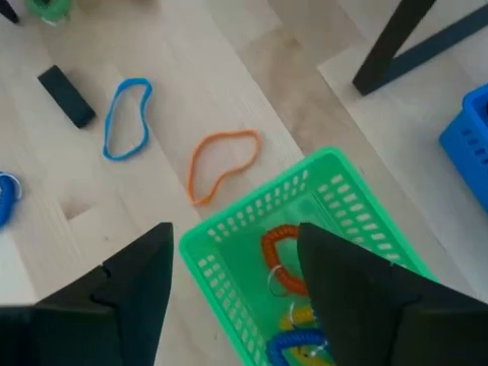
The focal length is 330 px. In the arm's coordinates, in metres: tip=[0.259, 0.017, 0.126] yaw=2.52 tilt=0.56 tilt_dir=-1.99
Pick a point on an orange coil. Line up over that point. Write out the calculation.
Orange coil: pixel (286, 232)
Where the gripper would land: (247, 242)
Gap right in the image ≈ 0.028 m
Gap up in the image ≈ 0.007 m
Image right, in the arm's axes = (cos(yaw), sin(yaw)) = (cos(2.52), sin(2.52)) = (-0.813, 0.582)
Image up, in the arm's axes = (-sin(yaw), cos(yaw)) = (-0.582, -0.813)
Move = gap right × image right + gap up × image up = 0.028 × (-0.813, 0.582) + 0.007 × (-0.582, -0.813) = (-0.027, 0.011) m
New position = tip + move = (0.259, 0.017) + (-0.027, 0.011) = (0.232, 0.028) m
Distance to move = √((-0.027)² + 0.011²) = 0.029 m
Lined up to begin with (within 0.02 m)? 0.029 ≥ 0.02, so no
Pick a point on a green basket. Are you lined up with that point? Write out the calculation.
Green basket: pixel (319, 194)
Where the gripper would land: (247, 242)
Gap right in the image ≈ 0.054 m
Gap up in the image ≈ 0.035 m
Image right, in the arm's axes = (cos(yaw), sin(yaw)) = (cos(2.52), sin(2.52)) = (-0.813, 0.582)
Image up, in the arm's axes = (-sin(yaw), cos(yaw)) = (-0.582, -0.813)
Move = gap right × image right + gap up × image up = 0.054 × (-0.813, 0.582) + 0.035 × (-0.582, -0.813) = (-0.064, 0.003) m
New position = tip + move = (0.259, 0.017) + (-0.064, 0.003) = (0.195, 0.020) m
Distance to move = √((-0.064)² + 0.003²) = 0.064 m
Lined up (within 0.02 m)? 0.064 ≥ 0.02, so no
